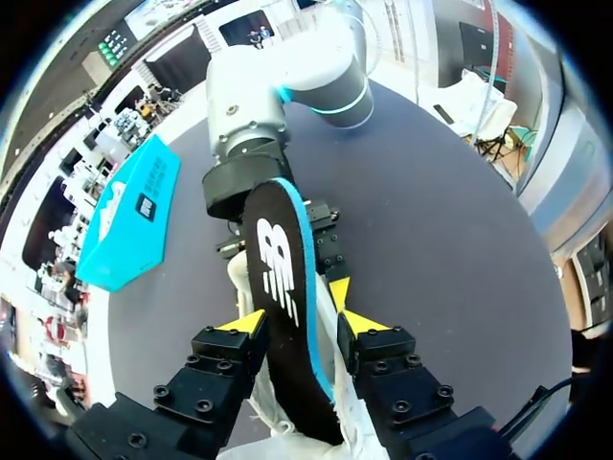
Is it the case that point <329, 128> lies farther from the camera than point <165, 104>?
=> No
Any idea how far point <270, 80> is from point <404, 155>?
=> 9 in
Out of point <270, 80> and point <404, 155>, which is closer in?
=> Point <270, 80>
Estimate how far from the lens point <147, 313> is.
=> 12 in
ok so point <176, 115> and point <283, 284>, which one is further away from the camera in this shot
=> Point <176, 115>
Could you work out the distance between point <147, 313> and point <176, 115>?
=> 231 in
Measure the straight-line distance from point <165, 104> to point <283, 284>.
=> 280 in
